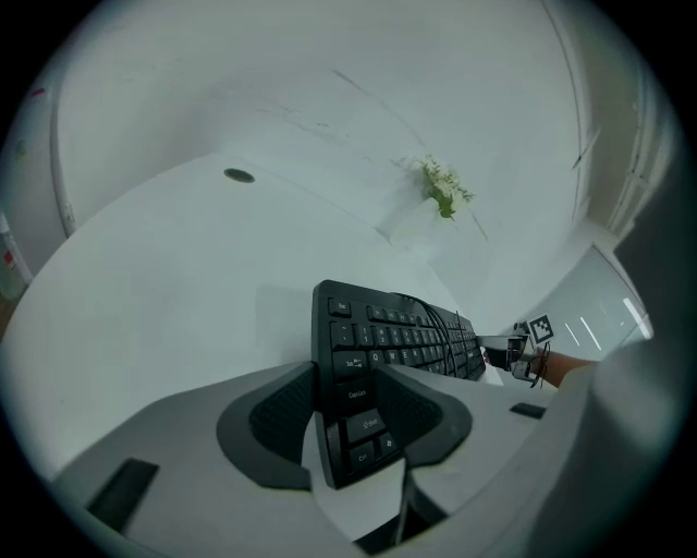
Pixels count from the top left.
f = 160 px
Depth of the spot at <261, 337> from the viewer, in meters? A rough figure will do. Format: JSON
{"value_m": 0.14}
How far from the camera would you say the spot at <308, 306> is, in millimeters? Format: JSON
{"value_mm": 193}
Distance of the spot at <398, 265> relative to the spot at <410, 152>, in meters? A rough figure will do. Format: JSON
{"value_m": 0.35}
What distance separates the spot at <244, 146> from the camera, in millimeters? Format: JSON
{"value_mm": 313}
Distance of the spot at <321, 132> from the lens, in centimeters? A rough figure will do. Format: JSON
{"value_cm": 34}
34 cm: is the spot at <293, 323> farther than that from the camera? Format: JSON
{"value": false}
